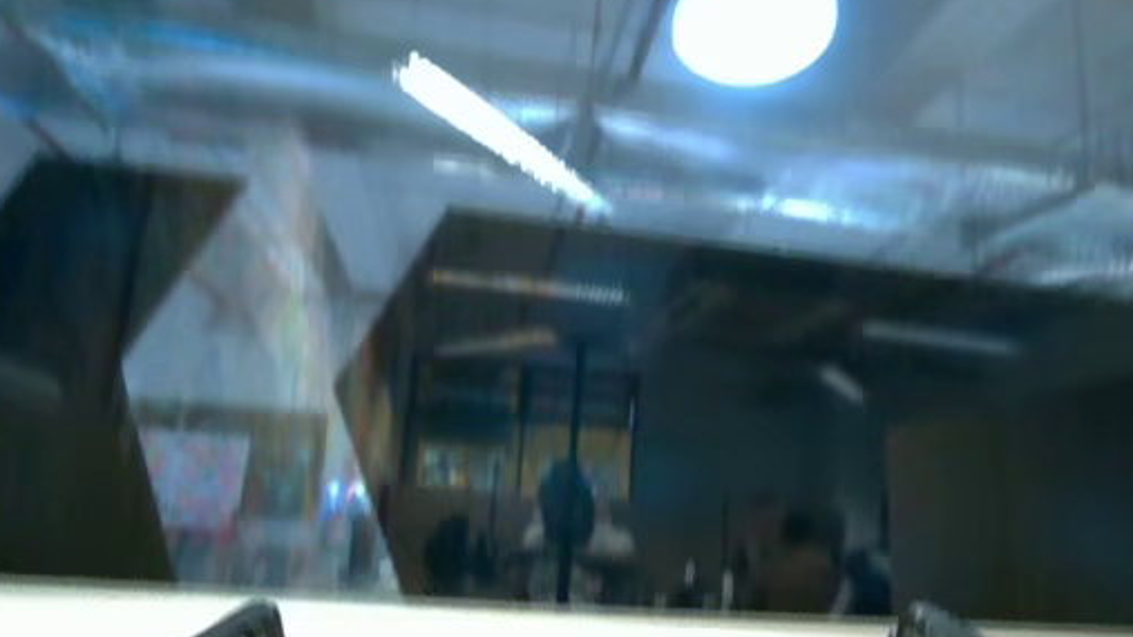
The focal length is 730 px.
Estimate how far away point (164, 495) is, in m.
0.648
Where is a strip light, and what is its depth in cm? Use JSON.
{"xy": [499, 130], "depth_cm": 73.4}
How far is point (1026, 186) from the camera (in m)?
0.817
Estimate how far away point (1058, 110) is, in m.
0.832
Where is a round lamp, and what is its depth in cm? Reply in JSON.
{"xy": [754, 25], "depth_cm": 79.1}
